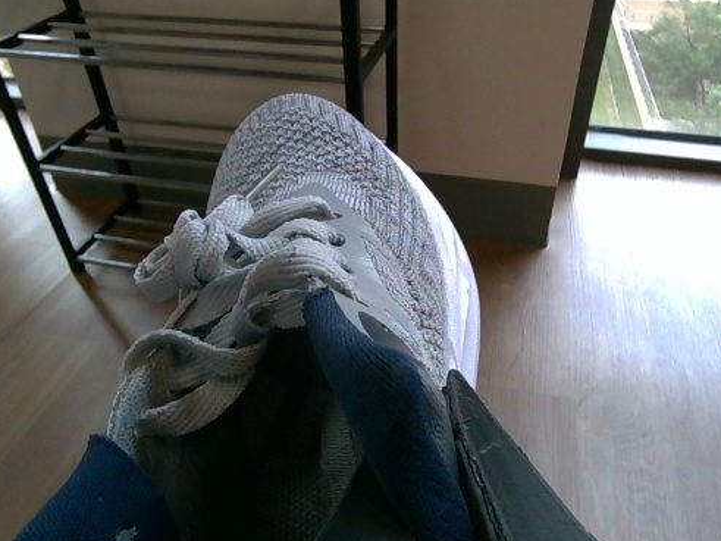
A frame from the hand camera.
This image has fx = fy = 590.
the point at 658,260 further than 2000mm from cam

Nope

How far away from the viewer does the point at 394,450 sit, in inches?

2.7in

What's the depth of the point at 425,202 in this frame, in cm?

18.8cm

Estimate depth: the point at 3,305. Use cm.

91.6cm

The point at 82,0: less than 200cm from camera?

Yep

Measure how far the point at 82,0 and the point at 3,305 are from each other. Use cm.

47.4cm

